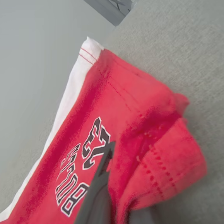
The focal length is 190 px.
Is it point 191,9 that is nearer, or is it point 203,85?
point 203,85

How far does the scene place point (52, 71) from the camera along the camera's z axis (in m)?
0.581

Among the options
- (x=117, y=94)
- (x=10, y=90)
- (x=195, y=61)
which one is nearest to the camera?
(x=195, y=61)

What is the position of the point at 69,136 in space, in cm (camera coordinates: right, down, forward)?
(-3.9, 2.3, 17.5)

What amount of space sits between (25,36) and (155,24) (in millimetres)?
449

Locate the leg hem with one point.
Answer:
[172, 161]

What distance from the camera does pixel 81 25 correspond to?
507 mm

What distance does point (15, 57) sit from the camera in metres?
0.532

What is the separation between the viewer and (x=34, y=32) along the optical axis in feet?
1.632

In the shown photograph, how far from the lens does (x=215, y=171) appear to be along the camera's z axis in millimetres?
73

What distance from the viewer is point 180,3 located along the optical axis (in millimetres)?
132

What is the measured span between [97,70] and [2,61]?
470 mm

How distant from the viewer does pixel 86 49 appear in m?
0.180

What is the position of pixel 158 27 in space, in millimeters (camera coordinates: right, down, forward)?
(33, -60, 140)

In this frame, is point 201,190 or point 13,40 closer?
point 201,190

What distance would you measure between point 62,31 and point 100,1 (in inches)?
4.64

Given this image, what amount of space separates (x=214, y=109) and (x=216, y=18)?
52mm

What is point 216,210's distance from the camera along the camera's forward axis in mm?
67
